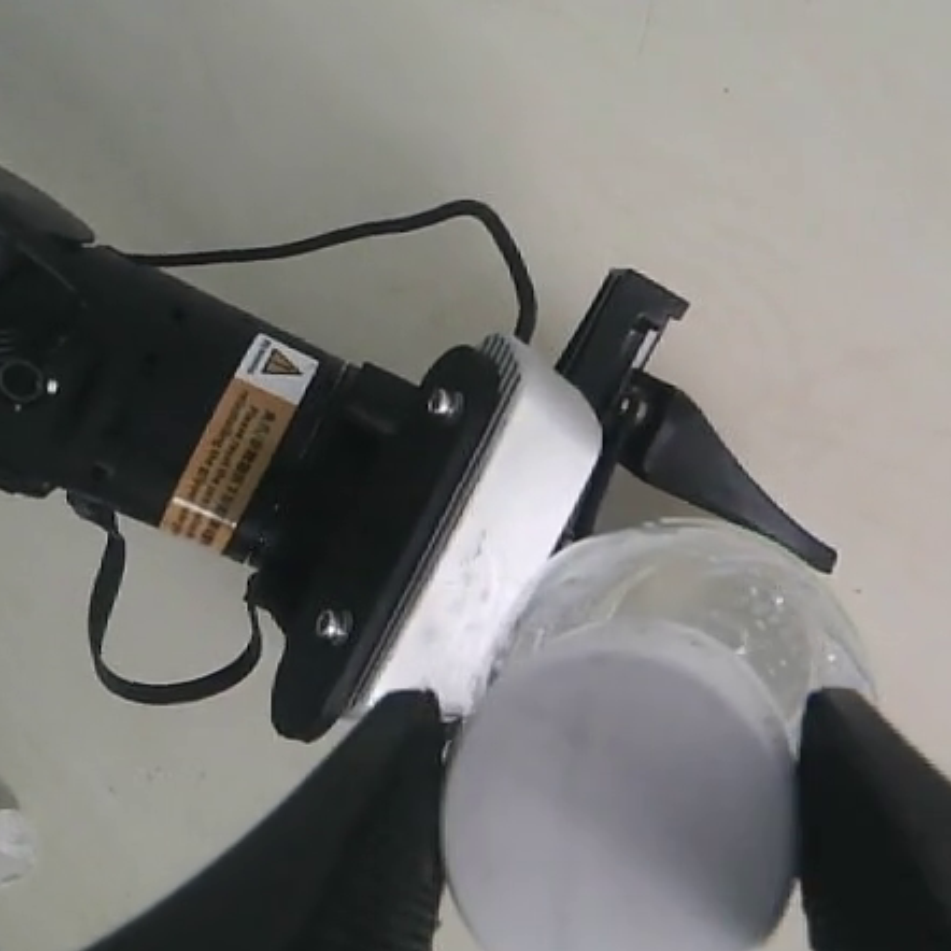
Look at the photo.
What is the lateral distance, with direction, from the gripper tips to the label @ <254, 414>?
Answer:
About 8.2 centimeters left.
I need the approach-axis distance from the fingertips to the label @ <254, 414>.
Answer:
It's 13.4 centimeters.
